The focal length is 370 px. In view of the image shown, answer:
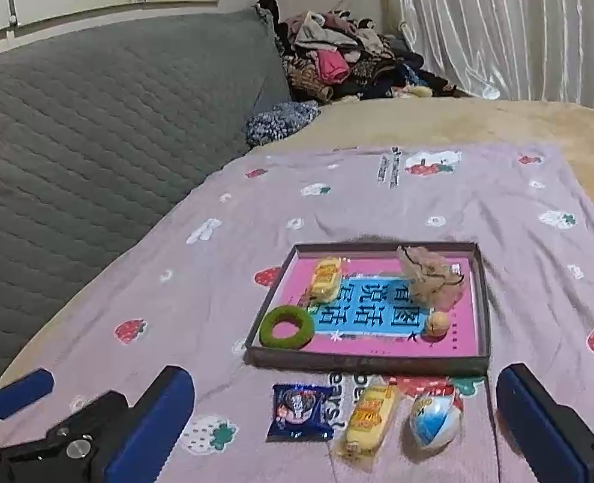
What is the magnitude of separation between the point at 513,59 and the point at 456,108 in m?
1.30

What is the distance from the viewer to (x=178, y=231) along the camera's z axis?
0.82m

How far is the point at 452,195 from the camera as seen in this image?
70.0 cm

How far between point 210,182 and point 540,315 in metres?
0.89

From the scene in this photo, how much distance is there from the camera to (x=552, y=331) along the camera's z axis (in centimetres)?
37.2

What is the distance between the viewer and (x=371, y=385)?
36.9 cm

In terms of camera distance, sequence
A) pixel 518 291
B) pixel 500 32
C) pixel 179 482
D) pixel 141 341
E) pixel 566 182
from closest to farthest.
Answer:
pixel 179 482
pixel 518 291
pixel 141 341
pixel 566 182
pixel 500 32

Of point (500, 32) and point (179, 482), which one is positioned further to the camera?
point (500, 32)

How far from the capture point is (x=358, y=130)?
4.178ft

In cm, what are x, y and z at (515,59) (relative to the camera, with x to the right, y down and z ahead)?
(146.2, -130.9, 201.3)

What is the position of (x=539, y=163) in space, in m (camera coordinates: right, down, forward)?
(0.593, -0.205, 0.757)

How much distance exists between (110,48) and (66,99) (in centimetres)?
23.6

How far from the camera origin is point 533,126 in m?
1.03

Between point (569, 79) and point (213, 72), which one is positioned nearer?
point (213, 72)

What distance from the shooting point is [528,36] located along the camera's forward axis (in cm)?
190.6

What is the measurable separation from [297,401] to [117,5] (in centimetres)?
140.5

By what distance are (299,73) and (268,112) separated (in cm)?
45.0

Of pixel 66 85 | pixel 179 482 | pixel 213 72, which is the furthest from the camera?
pixel 213 72

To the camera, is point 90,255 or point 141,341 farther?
point 90,255

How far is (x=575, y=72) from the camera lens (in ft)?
6.26

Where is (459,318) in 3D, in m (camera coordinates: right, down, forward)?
(0.212, 0.100, 0.442)

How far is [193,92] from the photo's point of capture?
1.16 meters

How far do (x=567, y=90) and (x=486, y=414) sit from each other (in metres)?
2.76
